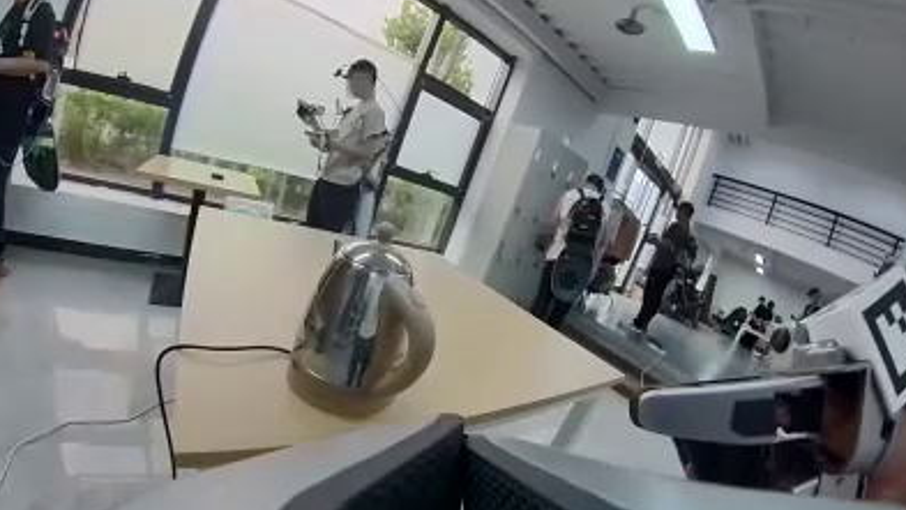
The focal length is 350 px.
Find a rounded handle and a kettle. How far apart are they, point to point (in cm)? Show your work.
Rounded handle: at (416, 315), depth ~ 36.7 cm
Kettle: at (363, 345), depth ~ 40.8 cm
Offset across the image ~ 8.2 cm
Depth offset = 40.8 - 36.7 = 4.1 cm
Distance = sqrt(offset across the image**2 + depth offset**2) = sqrt(8.2**2 + 4.1**2) = 9.2 cm
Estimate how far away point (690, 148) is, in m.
4.918
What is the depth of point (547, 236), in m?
3.421
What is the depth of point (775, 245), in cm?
458.7
